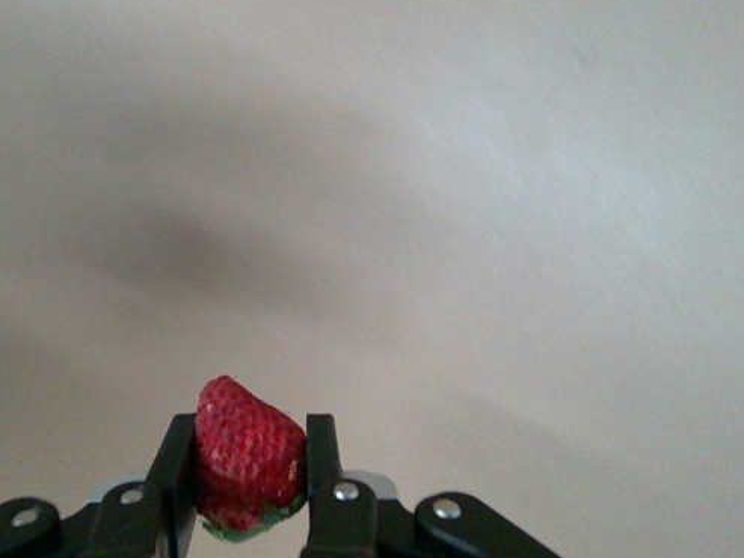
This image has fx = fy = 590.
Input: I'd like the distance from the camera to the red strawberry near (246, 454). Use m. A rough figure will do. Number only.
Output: 0.13
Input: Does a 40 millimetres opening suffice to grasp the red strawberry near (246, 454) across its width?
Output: Yes.
